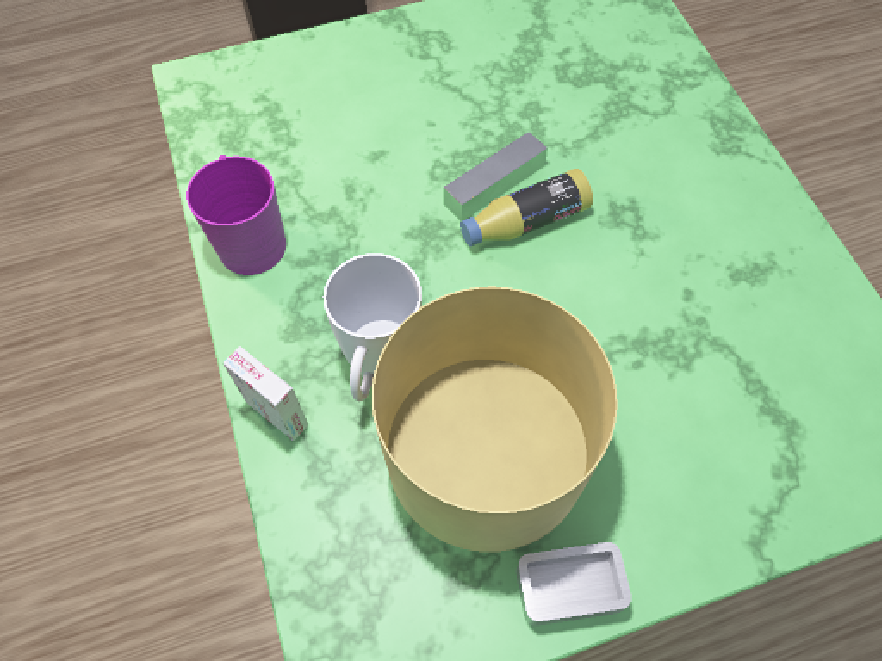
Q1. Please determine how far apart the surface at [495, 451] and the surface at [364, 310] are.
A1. 20.1 cm

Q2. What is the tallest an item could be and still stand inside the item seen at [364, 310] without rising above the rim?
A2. 11.3 cm

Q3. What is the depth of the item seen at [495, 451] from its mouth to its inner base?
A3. 14.0 cm

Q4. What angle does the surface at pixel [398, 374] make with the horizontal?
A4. 89°

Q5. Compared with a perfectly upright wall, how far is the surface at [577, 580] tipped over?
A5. 90°

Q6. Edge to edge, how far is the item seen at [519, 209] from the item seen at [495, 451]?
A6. 13.1 cm

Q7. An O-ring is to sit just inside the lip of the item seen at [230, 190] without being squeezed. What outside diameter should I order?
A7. 8.5 cm

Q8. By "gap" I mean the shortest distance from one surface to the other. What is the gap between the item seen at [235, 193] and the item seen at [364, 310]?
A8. 11.2 cm

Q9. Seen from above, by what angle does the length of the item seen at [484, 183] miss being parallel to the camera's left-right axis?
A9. 39°

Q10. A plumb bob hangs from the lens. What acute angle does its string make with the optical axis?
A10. 28°

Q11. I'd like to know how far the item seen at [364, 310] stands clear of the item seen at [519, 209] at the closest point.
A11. 11.2 cm

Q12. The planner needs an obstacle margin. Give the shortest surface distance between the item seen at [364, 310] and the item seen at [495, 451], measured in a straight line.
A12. 0.9 cm

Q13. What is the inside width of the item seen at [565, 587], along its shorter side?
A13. 4.2 cm

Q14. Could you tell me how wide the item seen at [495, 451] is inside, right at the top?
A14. 19.9 cm

